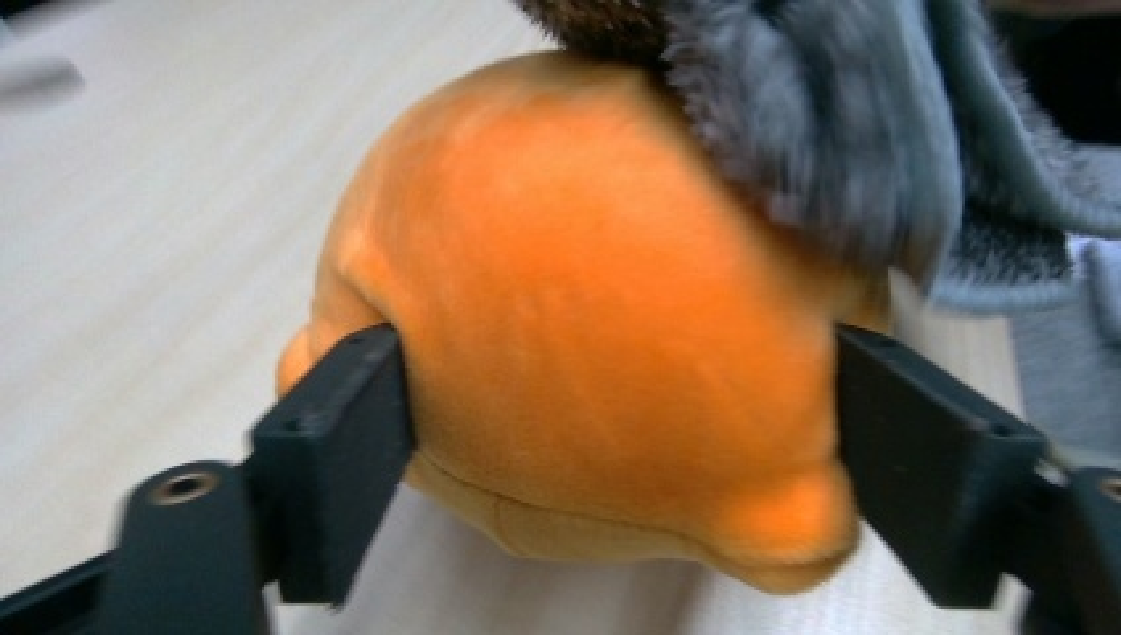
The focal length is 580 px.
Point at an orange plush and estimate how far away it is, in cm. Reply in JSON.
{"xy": [612, 313], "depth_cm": 7.4}
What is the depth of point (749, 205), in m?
0.076
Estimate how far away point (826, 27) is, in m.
0.079
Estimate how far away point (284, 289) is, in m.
0.227
